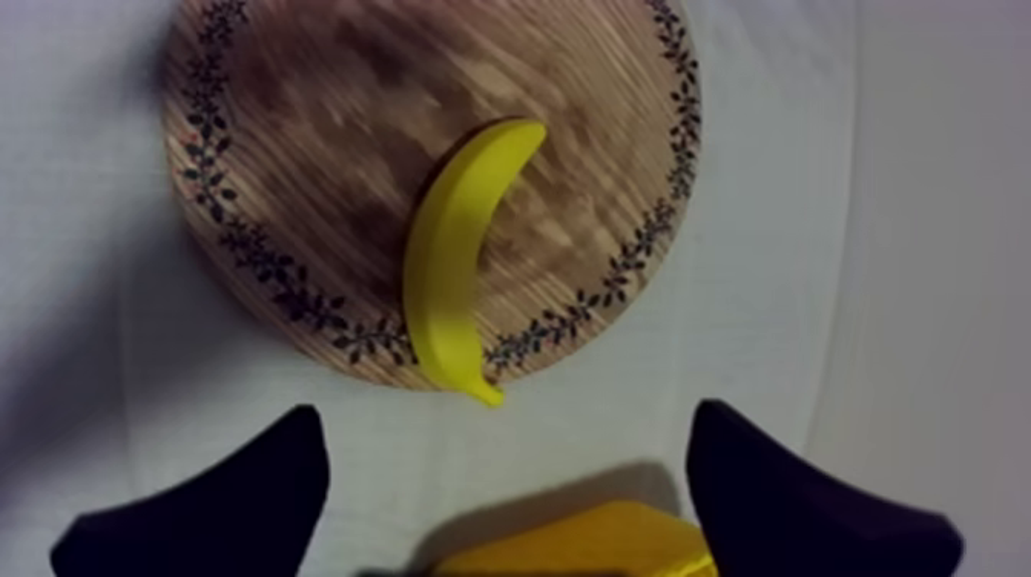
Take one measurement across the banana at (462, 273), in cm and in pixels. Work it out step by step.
Actual size ≈ 12.9 cm
Endpoints: (443, 388), (487, 125)
Size in pixels = √((487 - 443)² + (388 - 125)²) = 267 px
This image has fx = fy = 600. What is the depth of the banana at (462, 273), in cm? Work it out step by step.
Depth = focal length × actual size / size in pixels = 600 × 12.9 / 267 = 29.0 cm
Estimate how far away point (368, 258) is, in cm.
27.9
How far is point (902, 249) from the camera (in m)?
0.44
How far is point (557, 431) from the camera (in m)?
0.36
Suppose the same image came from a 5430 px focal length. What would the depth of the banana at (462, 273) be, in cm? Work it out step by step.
Depth = focal length × actual size / size in pixels = 5430 × 12.9 / 267 = 262.3 cm
